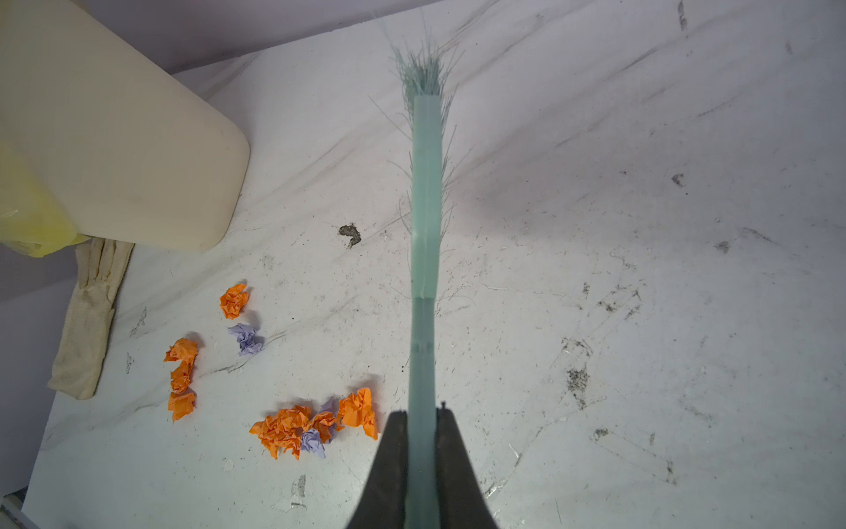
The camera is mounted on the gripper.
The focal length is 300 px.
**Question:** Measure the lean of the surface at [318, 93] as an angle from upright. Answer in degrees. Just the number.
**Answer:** 90

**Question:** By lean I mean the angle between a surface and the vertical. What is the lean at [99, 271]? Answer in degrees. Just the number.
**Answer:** 86

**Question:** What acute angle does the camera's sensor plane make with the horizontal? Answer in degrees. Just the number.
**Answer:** 22

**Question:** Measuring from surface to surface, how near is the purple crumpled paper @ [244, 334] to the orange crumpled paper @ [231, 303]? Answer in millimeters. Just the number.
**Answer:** 24

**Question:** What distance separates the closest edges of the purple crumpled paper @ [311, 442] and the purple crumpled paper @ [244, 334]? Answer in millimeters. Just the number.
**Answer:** 111

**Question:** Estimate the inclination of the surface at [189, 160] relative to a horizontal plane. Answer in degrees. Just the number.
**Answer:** 87

